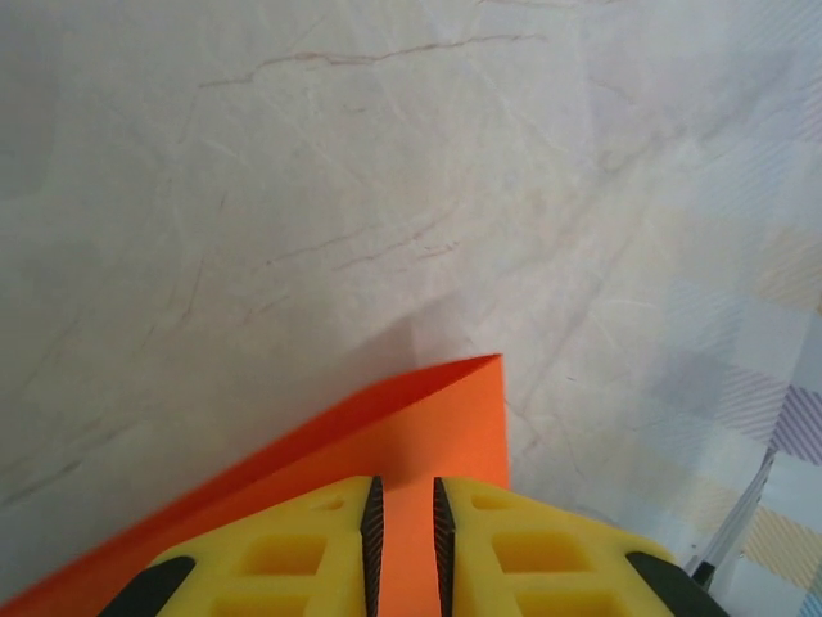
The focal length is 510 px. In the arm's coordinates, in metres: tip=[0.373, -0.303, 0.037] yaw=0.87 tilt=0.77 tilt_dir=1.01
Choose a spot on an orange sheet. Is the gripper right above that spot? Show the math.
Orange sheet: pixel (430, 417)
Where the gripper would land: (396, 492)
Offset right in the picture ≈ 0.008 m
Offset up in the picture ≈ 0.013 m
Picture right, in the arm's axes = (cos(yaw), sin(yaw)) = (cos(0.87), sin(0.87)) = (0.645, 0.764)
Picture up, in the arm's axes = (-sin(yaw), cos(yaw)) = (-0.764, 0.645)
Move = offset right × picture right + offset up × picture up = 0.008 × (0.645, 0.764) + 0.013 × (-0.764, 0.645) = (-0.005, 0.014) m
New position = tip + move = (0.373, -0.303) + (-0.005, 0.014) = (0.368, -0.289) m
Length of the move = √((-0.005)² + 0.014²) = 0.015 m
Lined up (within 0.02 m)? 0.015 < 0.02, so yes
